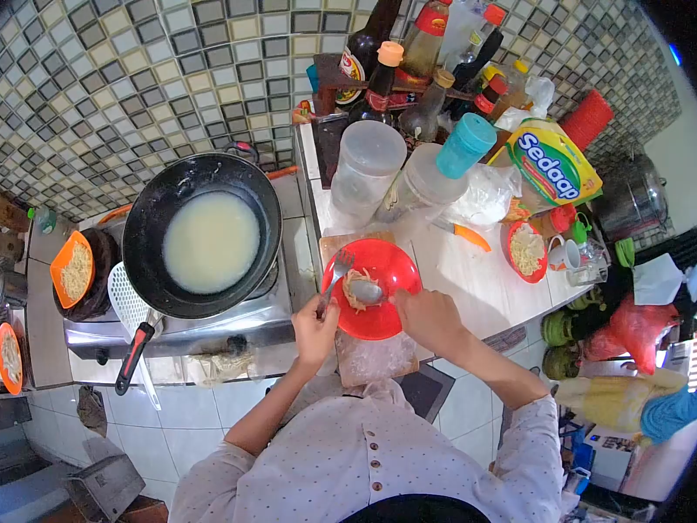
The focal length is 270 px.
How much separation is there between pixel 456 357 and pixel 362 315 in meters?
0.16

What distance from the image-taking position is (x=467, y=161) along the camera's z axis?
294 mm

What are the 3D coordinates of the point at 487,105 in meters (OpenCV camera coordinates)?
(0.241, -0.263, 0.354)

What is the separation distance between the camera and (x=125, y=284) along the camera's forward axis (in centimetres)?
45.1

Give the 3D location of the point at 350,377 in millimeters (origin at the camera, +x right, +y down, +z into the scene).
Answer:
(6, 183, 397)

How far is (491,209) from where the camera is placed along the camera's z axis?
494mm

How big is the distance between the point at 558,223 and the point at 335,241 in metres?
0.54

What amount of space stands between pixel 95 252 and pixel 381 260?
690 mm

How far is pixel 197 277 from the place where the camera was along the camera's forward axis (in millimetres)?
479

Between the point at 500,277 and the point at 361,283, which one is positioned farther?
the point at 500,277

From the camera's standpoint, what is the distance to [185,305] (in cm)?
43.3

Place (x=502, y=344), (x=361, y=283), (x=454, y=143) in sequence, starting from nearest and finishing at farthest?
(x=454, y=143)
(x=361, y=283)
(x=502, y=344)

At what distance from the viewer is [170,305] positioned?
418 mm

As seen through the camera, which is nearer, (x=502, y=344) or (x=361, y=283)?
(x=361, y=283)

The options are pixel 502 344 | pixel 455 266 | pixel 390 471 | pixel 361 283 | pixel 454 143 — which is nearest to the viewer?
pixel 390 471

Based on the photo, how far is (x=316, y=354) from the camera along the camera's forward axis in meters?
0.35

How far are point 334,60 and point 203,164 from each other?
0.35 metres

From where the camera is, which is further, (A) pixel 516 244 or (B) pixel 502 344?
(B) pixel 502 344

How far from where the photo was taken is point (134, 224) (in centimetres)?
42.1

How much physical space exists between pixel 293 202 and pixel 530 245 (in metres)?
0.63

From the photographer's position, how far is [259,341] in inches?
22.95

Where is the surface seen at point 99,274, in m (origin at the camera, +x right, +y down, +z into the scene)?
(-0.601, 0.026, 0.441)

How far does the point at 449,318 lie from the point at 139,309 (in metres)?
0.61
